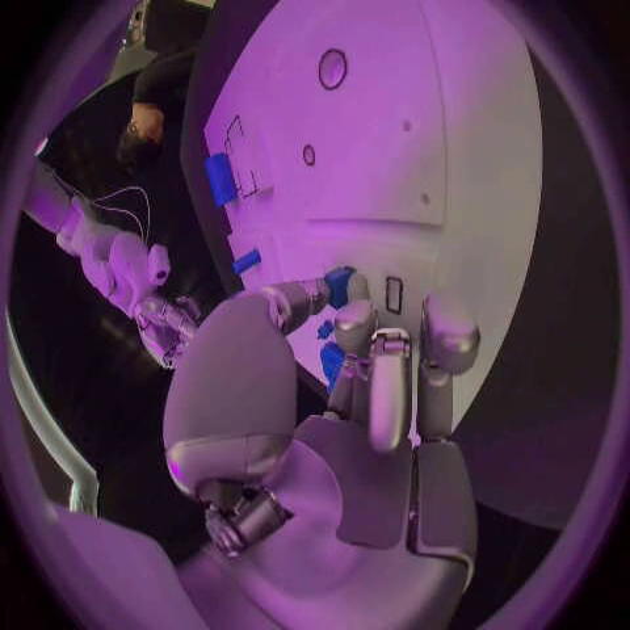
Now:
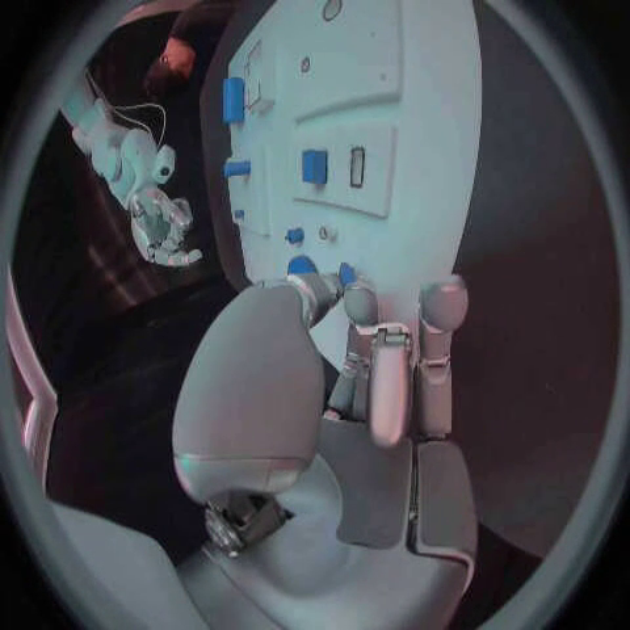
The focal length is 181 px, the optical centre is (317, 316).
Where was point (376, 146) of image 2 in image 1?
[415, 278]
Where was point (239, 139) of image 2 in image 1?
[238, 219]
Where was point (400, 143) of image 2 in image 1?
[443, 274]
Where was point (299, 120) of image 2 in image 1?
[314, 222]
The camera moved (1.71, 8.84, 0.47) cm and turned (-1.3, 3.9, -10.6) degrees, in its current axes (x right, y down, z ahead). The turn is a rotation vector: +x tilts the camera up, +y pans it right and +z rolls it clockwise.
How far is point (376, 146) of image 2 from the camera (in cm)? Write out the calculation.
Match in image 1: (415, 278)
Lens distortion: too large to triangulate
Estimated depth ≈ 10.6 cm
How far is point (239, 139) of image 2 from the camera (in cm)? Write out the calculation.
Match in image 1: (238, 219)
Lens distortion: too large to triangulate
Estimated depth ≈ 22.4 cm
